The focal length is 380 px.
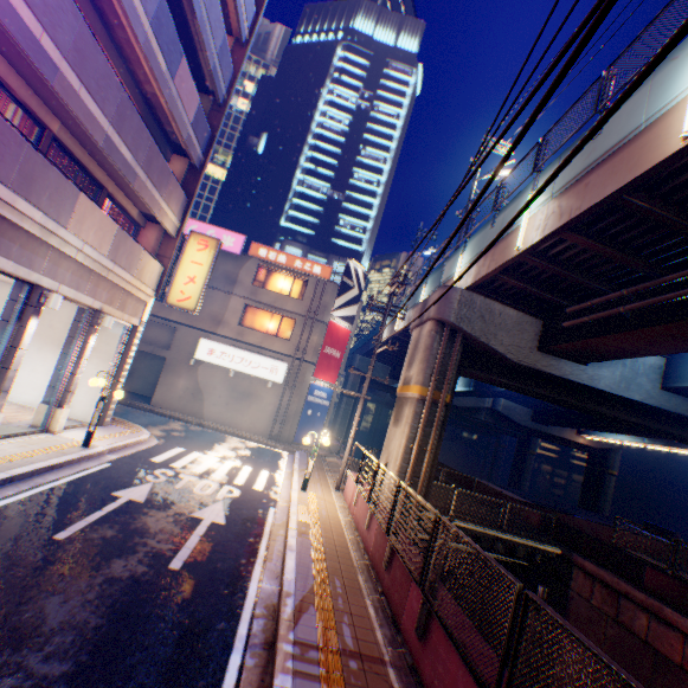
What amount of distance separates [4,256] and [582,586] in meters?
22.3

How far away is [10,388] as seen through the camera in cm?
963

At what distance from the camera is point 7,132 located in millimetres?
7468

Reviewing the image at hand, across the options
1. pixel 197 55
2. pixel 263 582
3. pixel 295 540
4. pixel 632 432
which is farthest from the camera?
pixel 632 432

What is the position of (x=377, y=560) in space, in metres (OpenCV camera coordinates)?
(0.77, 5.07, 8.70)

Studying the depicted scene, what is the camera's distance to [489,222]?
1473cm

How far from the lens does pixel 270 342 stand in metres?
26.1

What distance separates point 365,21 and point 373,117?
16457mm

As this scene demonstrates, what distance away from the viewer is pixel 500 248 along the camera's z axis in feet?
42.8

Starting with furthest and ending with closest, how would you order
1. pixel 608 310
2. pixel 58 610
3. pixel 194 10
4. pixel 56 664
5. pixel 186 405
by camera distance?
pixel 186 405
pixel 194 10
pixel 608 310
pixel 58 610
pixel 56 664

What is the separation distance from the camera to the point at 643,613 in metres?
12.9

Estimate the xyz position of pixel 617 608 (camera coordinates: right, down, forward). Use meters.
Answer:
(10.04, 9.72, 13.81)

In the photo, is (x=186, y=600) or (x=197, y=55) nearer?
(x=186, y=600)

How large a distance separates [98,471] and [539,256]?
14.4 meters

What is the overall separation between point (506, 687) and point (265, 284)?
84.9ft

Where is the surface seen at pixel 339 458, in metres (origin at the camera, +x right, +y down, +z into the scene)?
(-0.32, 7.29, 23.70)

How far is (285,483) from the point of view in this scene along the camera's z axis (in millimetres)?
15240

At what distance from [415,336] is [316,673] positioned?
45.9 feet

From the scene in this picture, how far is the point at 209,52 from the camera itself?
1448 centimetres

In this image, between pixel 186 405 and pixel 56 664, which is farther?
pixel 186 405

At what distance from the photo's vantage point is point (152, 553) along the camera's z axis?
699 centimetres

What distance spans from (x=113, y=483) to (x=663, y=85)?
15.3 metres

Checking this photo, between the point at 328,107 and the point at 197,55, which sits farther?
the point at 328,107
